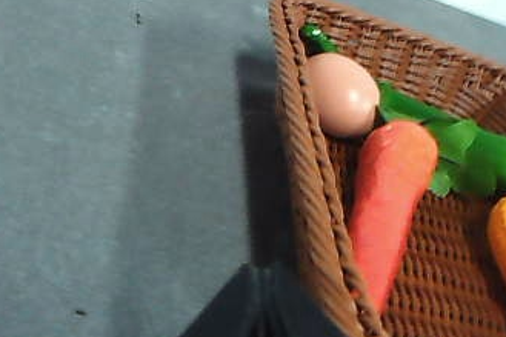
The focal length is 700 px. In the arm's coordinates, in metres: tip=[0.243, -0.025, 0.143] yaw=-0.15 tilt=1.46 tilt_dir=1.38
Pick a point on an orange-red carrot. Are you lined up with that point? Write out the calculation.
Orange-red carrot: at (388, 206)
Where the gripper would land if it went straight down: below the picture
Offset right in the picture ≈ 0.093 m
Offset up in the picture ≈ 0.175 m
Picture right, in the arm's axes = (cos(yaw), sin(yaw)) = (cos(-0.15), sin(-0.15)) = (0.989, -0.149)
Picture up, in the arm's axes = (-sin(yaw), cos(yaw)) = (0.149, 0.989)
Move = offset right × picture right + offset up × picture up = 0.093 × (0.989, -0.149) + 0.175 × (0.149, 0.989) = (0.118, 0.159) m
Goal = tip + move = (0.243, -0.025) + (0.118, 0.159) = (0.361, 0.134) m
Distance to move = √(0.118² + 0.159²) = 0.198 m
Lined up (within 0.02 m)? 0.198 ≥ 0.02, so no
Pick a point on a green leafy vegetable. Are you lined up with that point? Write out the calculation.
Green leafy vegetable: at (469, 151)
Where the gripper would land if it went straight down: below the picture
Offset right in the picture ≈ 0.157 m
Offset up in the picture ≈ 0.258 m
Picture right, in the arm's axes = (cos(yaw), sin(yaw)) = (cos(-0.15), sin(-0.15)) = (0.989, -0.149)
Picture up, in the arm's axes = (-sin(yaw), cos(yaw)) = (0.149, 0.989)
Move = offset right × picture right + offset up × picture up = 0.157 × (0.989, -0.149) + 0.258 × (0.149, 0.989) = (0.194, 0.232) m
Goal = tip + move = (0.243, -0.025) + (0.194, 0.232) = (0.437, 0.207) m
Distance to move = √(0.194² + 0.232²) = 0.302 m
Lined up (within 0.02 m)? 0.302 ≥ 0.02, so no
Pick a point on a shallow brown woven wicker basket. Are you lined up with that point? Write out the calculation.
Shallow brown woven wicker basket: at (294, 128)
Where the gripper would land if it went straight down: below the picture
Offset right in the picture ≈ 0.037 m
Offset up in the picture ≈ 0.178 m
Picture right, in the arm's axes = (cos(yaw), sin(yaw)) = (cos(-0.15), sin(-0.15)) = (0.989, -0.149)
Picture up, in the arm's axes = (-sin(yaw), cos(yaw)) = (0.149, 0.989)
Move = offset right × picture right + offset up × picture up = 0.037 × (0.989, -0.149) + 0.178 × (0.149, 0.989) = (0.063, 0.171) m
Goal = tip + move = (0.243, -0.025) + (0.063, 0.171) = (0.306, 0.146) m
Distance to move = √(0.063² + 0.171²) = 0.182 m
Lined up (within 0.02 m)? 0.182 ≥ 0.02, so no
